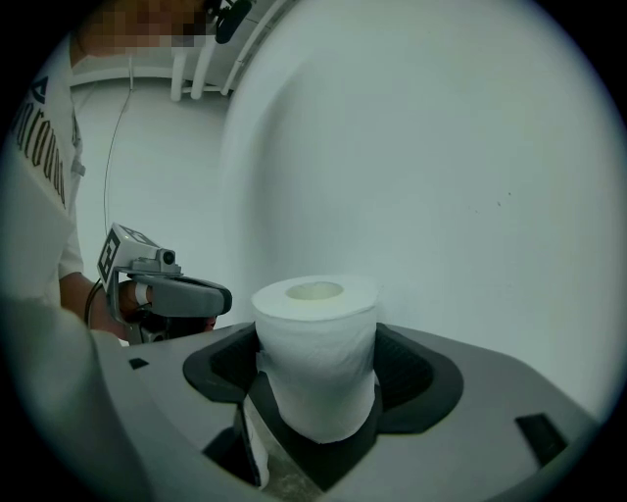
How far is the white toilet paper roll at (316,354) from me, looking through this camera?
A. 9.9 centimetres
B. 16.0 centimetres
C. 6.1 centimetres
C
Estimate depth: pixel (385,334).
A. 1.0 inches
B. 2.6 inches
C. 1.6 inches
B
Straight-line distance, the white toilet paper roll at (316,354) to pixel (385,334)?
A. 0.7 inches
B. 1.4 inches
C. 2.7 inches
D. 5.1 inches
B
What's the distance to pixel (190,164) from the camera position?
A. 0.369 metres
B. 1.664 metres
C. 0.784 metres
C
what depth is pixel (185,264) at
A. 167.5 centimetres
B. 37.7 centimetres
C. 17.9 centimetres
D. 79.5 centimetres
D
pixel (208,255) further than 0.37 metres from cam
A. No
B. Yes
B
